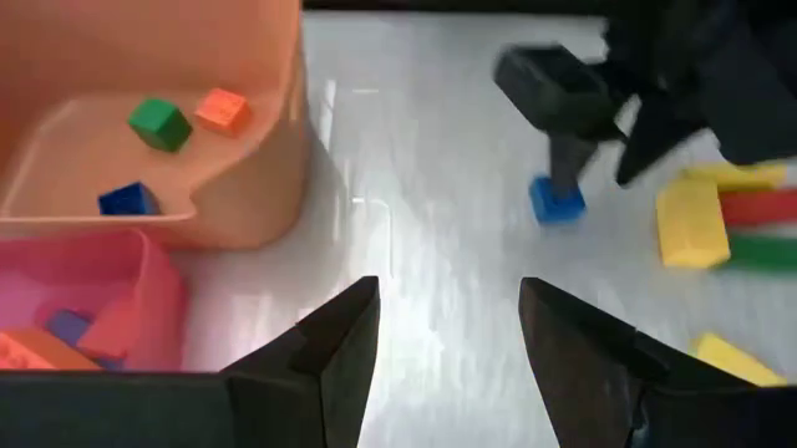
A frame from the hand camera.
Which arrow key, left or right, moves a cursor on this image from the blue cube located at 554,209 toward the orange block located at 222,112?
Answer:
left
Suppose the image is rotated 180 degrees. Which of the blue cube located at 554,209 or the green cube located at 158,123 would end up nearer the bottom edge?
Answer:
the green cube
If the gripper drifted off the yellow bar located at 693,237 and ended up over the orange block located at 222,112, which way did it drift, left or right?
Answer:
left
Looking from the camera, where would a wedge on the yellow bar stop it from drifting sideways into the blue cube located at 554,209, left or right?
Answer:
left
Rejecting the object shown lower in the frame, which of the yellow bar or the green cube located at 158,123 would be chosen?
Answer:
the green cube
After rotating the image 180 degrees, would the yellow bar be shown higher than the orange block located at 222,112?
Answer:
yes
